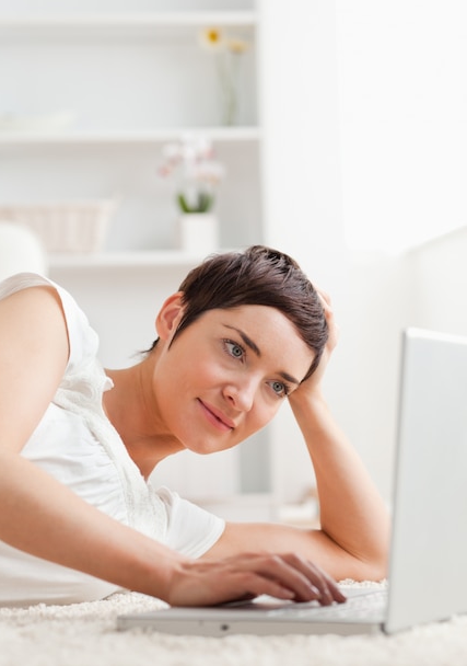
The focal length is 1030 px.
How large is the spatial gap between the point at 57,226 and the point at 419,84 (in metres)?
1.40

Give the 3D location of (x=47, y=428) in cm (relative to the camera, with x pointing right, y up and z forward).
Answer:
(-23, -12, 128)

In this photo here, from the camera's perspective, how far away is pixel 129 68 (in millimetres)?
4164

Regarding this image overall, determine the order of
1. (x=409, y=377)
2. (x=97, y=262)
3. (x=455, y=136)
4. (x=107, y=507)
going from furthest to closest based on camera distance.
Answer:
(x=97, y=262), (x=455, y=136), (x=107, y=507), (x=409, y=377)

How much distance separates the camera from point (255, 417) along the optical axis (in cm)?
133

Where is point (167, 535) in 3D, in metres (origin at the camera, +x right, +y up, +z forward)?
(-0.09, -0.28, 1.44)

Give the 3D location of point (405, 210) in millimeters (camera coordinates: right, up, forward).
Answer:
(639, 454, 3829)

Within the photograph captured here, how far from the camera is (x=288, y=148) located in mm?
4034

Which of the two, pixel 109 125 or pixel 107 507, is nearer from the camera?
pixel 107 507

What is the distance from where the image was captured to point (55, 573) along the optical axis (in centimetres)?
127

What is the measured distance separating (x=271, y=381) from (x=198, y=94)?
3.06 meters

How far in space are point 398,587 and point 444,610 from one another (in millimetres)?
136

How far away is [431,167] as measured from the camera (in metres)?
3.49

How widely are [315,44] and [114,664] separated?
3.66 m

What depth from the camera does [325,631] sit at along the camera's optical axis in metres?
0.83

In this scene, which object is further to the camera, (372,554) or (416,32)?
(416,32)

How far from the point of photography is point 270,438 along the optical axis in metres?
3.93

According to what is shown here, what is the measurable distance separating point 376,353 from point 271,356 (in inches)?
113

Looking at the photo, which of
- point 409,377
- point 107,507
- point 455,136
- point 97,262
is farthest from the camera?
point 97,262

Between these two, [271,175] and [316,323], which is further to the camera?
[271,175]

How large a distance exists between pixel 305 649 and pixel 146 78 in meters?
3.65

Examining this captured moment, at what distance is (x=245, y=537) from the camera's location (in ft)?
5.00

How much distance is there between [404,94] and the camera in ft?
12.2
